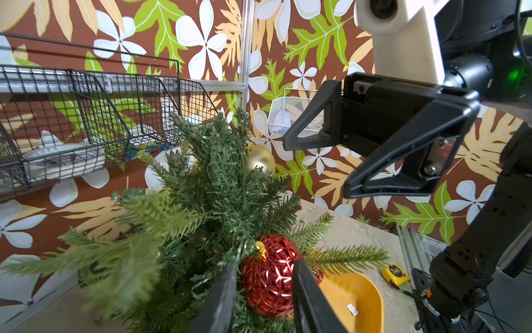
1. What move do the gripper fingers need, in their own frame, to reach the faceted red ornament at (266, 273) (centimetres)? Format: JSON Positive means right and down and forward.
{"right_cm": 0.1, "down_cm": 3.6, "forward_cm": 2.3}
